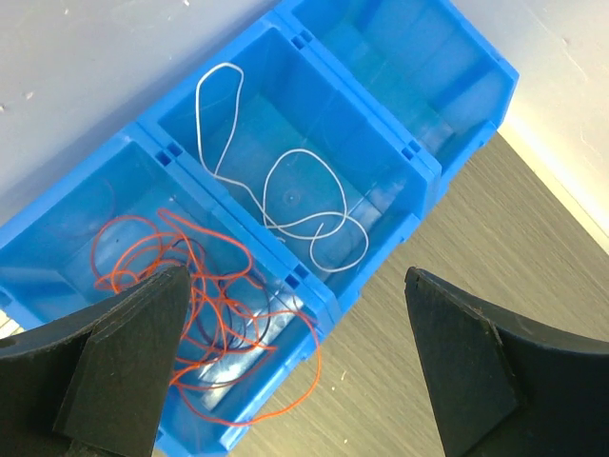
Compared with the spot at (540,52), is the spot at (55,15) closer to the camera?
Yes.
Is the spot at (363,182) set back farther from the camera than the spot at (194,201)?
Yes.
What's the camera depth reading for the spot at (592,49)? Roughly is fine.
Approx. 38 cm.
Could you estimate how far the spot at (166,279) is from the camera? Roughly is fine.
Approx. 13 cm.
Find the real distance, not the image one, between the spot at (55,15) and the spot at (540,52). Roughly is fine.
Approx. 47 cm.
